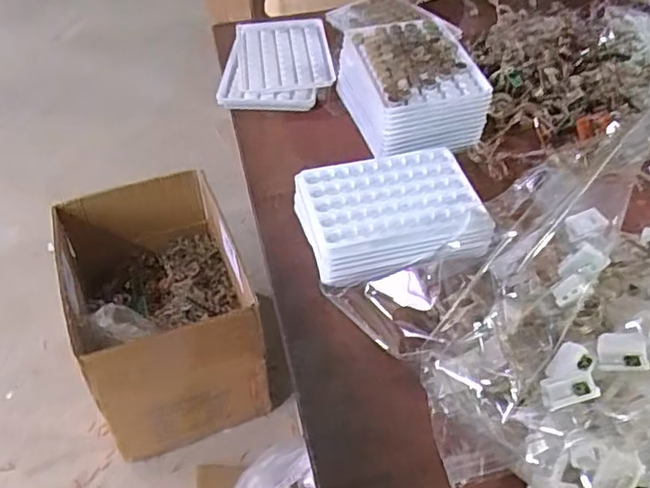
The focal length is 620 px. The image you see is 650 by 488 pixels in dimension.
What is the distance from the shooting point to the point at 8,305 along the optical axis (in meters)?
1.403

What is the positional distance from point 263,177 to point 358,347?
189 millimetres

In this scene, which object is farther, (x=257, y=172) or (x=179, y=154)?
(x=179, y=154)

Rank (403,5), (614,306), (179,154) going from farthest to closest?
(179,154) > (403,5) > (614,306)

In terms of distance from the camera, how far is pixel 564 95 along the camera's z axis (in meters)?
0.569

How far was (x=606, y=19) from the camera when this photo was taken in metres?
0.609

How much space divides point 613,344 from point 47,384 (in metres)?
1.150

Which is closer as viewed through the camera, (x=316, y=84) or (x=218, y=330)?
(x=316, y=84)

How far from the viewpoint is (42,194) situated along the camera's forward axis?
1.696 m

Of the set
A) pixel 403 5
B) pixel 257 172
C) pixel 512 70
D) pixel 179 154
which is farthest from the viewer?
pixel 179 154

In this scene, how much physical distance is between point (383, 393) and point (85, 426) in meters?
0.942

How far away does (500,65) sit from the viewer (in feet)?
1.948

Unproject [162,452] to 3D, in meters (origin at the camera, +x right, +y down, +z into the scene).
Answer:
(-0.285, 0.366, 1.097)

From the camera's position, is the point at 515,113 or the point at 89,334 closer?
the point at 515,113

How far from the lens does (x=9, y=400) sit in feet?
4.037

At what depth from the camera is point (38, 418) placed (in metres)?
1.203

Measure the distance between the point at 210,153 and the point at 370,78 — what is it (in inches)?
48.22

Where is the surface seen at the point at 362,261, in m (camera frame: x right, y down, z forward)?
(0.027, 0.012, 0.446)

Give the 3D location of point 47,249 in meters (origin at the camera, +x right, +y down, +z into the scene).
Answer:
(-0.668, 0.012, 1.500)

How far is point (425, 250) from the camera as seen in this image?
17.72 inches

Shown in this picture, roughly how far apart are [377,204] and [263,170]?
129 millimetres

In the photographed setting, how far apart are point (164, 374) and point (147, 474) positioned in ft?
0.926

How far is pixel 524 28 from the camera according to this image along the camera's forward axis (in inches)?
25.25
